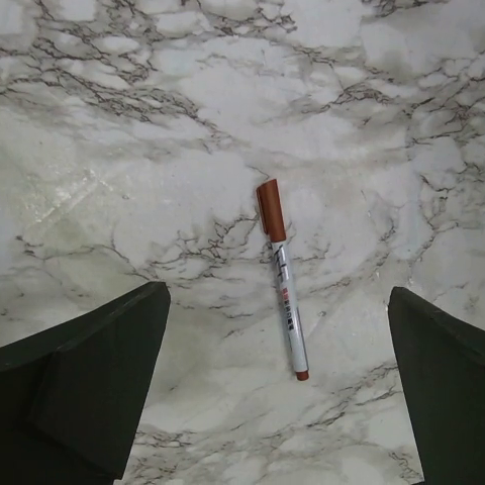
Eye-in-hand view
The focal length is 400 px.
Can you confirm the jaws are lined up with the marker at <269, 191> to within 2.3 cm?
no
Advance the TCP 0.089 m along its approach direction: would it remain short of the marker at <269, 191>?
yes
